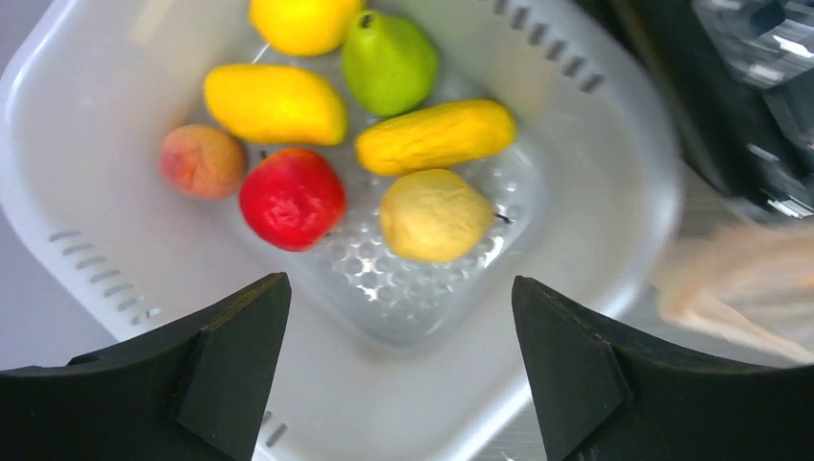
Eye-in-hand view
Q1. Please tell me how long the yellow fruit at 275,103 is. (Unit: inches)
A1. 4

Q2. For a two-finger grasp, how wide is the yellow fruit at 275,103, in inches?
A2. 2

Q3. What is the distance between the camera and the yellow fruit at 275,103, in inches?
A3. 12

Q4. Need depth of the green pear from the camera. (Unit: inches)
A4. 11

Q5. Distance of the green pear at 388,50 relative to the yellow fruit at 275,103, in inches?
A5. 4

